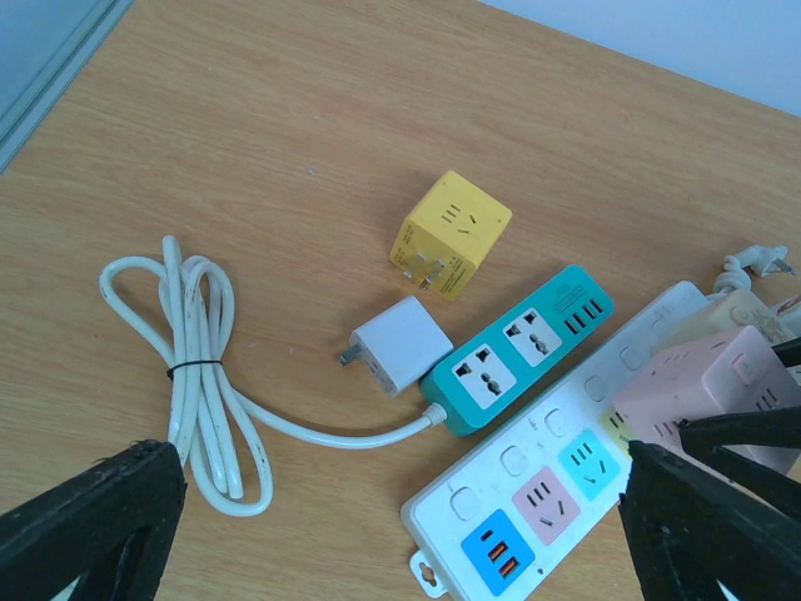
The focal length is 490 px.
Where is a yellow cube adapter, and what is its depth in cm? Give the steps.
Position in the image: (448, 232)
Edges: (415, 280), (479, 189)
Size in pixels = sqrt((479 - 415)**2 + (280 - 189)**2) = 111 px
True size ~ 8.1 cm
Depth = focal length * true size / size in pixels = 490 * 8.1 / 111 = 35.8 cm
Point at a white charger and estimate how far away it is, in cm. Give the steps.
Position in the image: (402, 343)
Edges: (369, 369), (432, 319)
Size in pixels = sqrt((432 - 369)**2 + (369 - 319)**2) = 80 px
True size ~ 5.4 cm
Depth = focal length * true size / size in pixels = 490 * 5.4 / 80 = 33.1 cm
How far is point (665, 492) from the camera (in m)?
0.079
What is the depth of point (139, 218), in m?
0.349
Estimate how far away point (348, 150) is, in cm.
41.8
